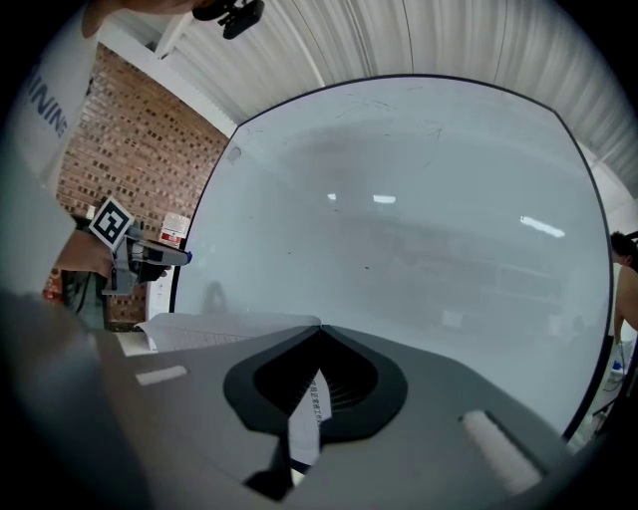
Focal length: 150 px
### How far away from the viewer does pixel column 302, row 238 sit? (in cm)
23.3

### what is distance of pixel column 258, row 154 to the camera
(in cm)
35.9

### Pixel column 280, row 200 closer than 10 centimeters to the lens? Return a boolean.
false

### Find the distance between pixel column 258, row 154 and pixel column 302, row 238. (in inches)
12.4

